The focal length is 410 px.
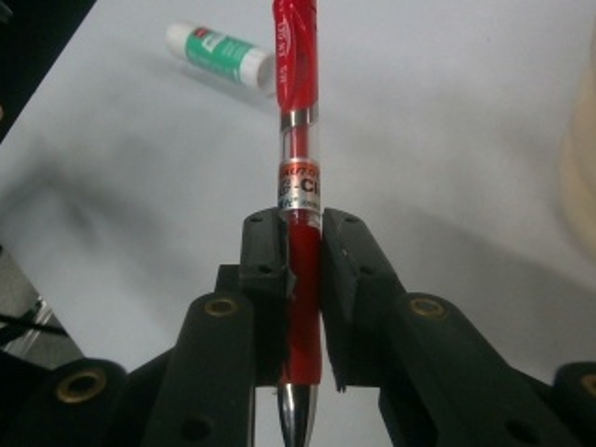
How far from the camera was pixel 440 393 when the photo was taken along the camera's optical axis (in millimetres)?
52

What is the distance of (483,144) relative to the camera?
0.186 m

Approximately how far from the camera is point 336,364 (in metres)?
0.082

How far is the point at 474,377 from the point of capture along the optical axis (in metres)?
0.055

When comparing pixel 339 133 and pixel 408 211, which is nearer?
pixel 408 211

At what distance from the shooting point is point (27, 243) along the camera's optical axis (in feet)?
0.999

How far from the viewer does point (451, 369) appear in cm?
5.6

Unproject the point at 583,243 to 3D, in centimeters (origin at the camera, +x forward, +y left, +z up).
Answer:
(15.9, -10.5, -0.7)

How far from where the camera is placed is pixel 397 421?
0.065 meters

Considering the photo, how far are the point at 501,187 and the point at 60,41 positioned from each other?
0.472m

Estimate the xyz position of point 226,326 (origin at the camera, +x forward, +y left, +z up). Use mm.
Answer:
(63, 11, -16)

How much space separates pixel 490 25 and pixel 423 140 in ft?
0.215

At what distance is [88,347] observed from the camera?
24.2 centimetres

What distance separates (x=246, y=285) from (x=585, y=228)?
5.01 inches

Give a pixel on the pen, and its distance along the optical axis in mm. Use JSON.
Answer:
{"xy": [295, 140], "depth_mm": 96}

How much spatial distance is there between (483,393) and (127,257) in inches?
9.51

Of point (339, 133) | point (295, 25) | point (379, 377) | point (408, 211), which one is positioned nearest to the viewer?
point (379, 377)

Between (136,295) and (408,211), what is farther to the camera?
(136,295)
